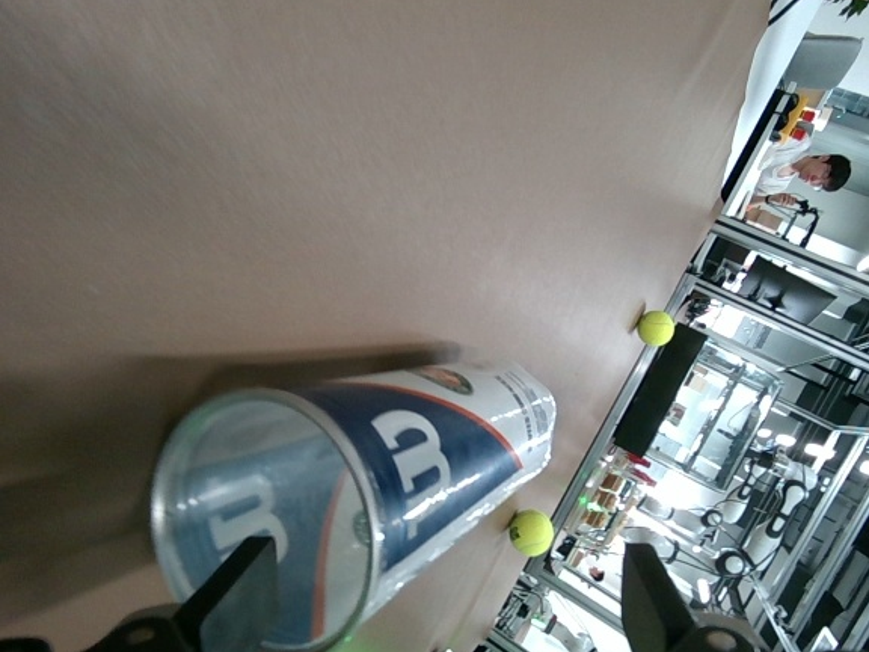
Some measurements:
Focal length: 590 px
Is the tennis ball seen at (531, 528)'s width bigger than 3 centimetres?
Yes.

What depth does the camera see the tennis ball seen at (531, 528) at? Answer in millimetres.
865 millimetres.

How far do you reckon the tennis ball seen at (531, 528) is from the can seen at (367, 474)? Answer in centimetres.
75 centimetres.

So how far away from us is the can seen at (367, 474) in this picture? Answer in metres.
0.16 metres.

